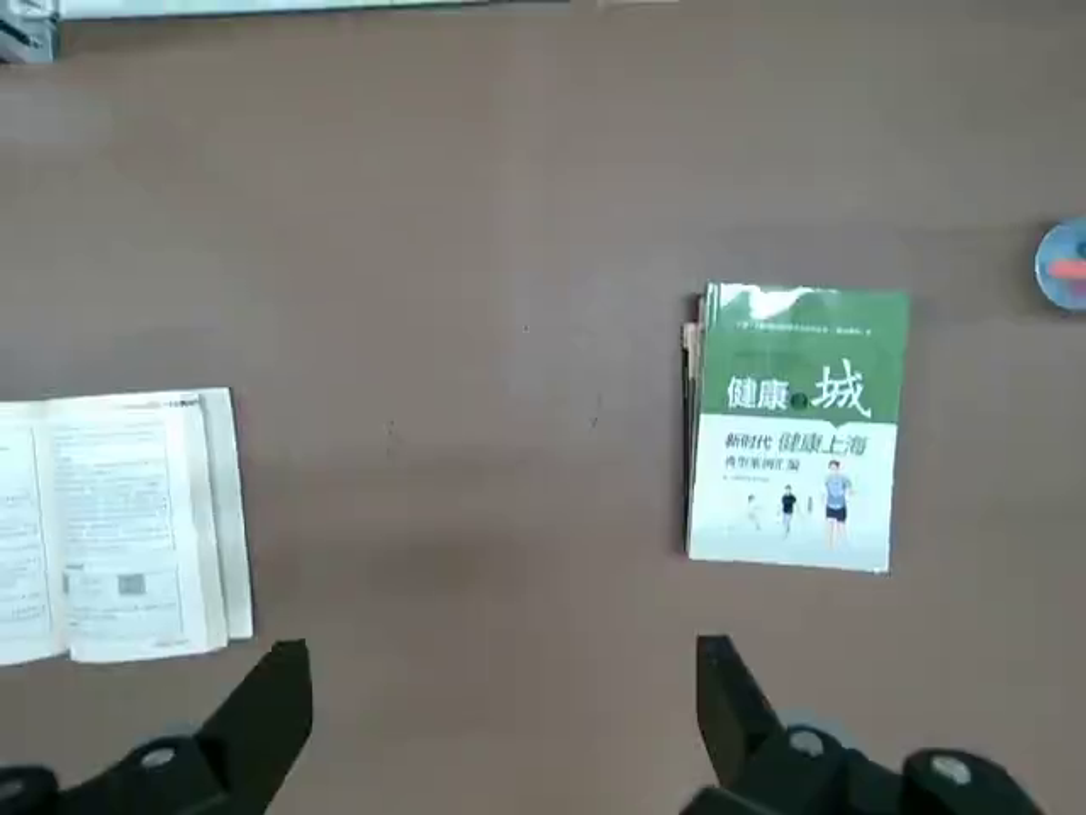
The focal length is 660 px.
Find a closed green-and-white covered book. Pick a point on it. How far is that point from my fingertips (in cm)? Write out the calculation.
Where the fingertips would meet: pixel (509, 640), depth ~ 15.6 cm
Closed green-and-white covered book: pixel (793, 425), depth ~ 56.5 cm
Forward = object depth - fingertip depth = 56.5 - 15.6 = 40.9 cm
Right of the fingertips ~ 22.2 cm
Down from the fingertips ~ -4.2 cm
Straight-line distance = sqrt(forward**2 + right**2 + down**2) = sqrt(40.9**2 + 22.2**2 + (-4.2)**2) = 46.7 cm
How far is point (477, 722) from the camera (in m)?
0.625
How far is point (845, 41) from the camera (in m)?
0.586
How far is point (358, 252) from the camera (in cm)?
60.5
